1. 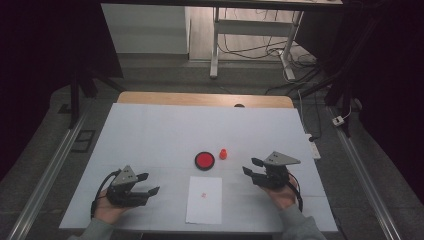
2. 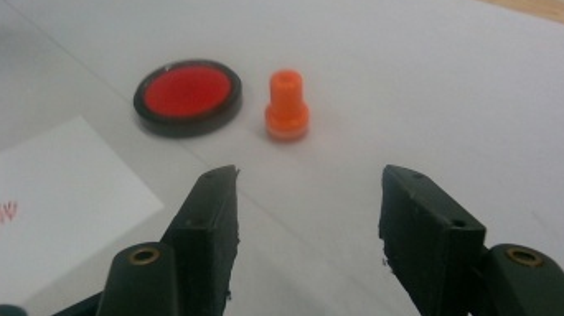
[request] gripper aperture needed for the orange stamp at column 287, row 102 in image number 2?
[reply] Close to 2.3 cm.
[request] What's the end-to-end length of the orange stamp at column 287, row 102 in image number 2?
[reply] It's 4.0 cm long.
